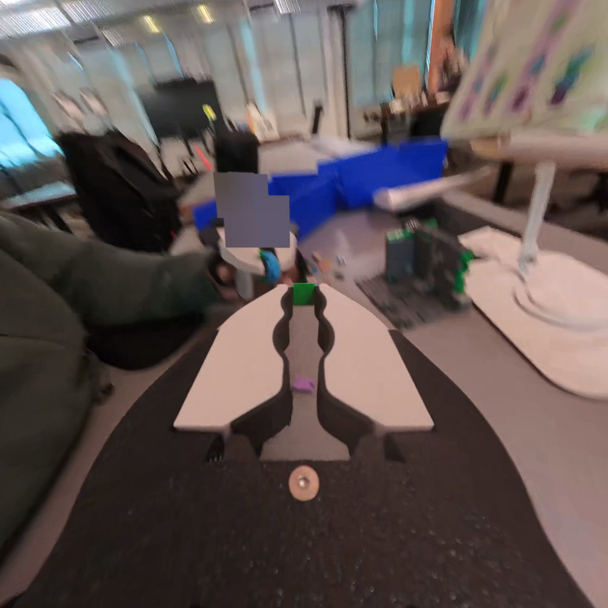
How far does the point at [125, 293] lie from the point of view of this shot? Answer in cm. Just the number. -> 36.6
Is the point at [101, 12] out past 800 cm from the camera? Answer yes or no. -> no
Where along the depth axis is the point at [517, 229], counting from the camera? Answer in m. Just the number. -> 0.458
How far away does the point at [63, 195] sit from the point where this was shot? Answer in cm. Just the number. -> 251.8
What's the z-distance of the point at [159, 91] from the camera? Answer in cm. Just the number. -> 440.1
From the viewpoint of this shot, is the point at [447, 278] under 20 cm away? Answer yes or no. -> no
